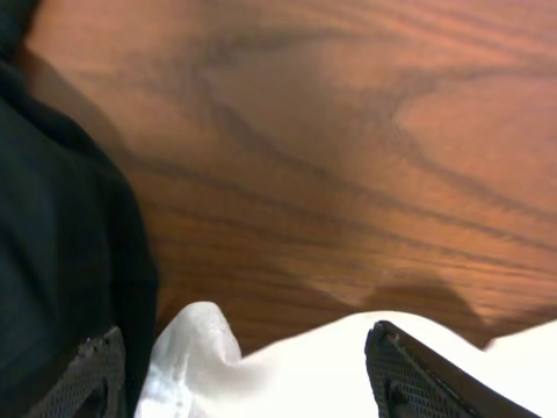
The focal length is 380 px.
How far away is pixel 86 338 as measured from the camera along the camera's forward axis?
4.76 inches

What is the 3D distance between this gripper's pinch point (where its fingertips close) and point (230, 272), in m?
0.055

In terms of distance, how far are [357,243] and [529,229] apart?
0.267 ft

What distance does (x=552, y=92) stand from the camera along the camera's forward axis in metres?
0.192

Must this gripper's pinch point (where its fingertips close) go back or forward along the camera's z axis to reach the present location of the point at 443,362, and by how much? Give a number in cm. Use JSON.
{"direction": "back", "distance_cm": 1.8}

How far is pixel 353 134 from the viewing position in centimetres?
16.8

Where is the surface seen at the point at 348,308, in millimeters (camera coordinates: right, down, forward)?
(28, 40, 155)

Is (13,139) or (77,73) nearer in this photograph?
(13,139)

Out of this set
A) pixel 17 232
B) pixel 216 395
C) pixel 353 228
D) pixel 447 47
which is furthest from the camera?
pixel 447 47

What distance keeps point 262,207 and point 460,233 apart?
88 millimetres

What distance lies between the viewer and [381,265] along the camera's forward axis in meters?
0.161

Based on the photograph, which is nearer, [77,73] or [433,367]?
[433,367]

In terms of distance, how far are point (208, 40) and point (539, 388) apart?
20.3 cm

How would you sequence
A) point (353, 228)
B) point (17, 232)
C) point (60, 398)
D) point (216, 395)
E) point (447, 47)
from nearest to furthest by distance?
point (60, 398), point (17, 232), point (216, 395), point (353, 228), point (447, 47)

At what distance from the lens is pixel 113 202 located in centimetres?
13.2

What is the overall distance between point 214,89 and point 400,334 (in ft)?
0.392

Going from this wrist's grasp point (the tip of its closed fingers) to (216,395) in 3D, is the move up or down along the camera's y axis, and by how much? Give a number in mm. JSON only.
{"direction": "down", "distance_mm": 35}

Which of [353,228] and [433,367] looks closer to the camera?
[433,367]

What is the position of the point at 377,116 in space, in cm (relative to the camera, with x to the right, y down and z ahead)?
(4.4, -4.1, 17.2)

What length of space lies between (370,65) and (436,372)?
0.141m

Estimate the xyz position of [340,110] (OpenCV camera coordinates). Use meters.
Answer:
(0.027, -0.043, 0.168)

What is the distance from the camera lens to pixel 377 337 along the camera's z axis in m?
0.095

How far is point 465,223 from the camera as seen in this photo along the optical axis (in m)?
0.172

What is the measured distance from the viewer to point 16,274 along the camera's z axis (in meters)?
0.116

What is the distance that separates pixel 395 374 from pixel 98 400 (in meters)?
0.066

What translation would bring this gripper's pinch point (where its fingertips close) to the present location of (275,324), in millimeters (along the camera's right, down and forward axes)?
(8, 11, 54)

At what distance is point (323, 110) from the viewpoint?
0.547 feet
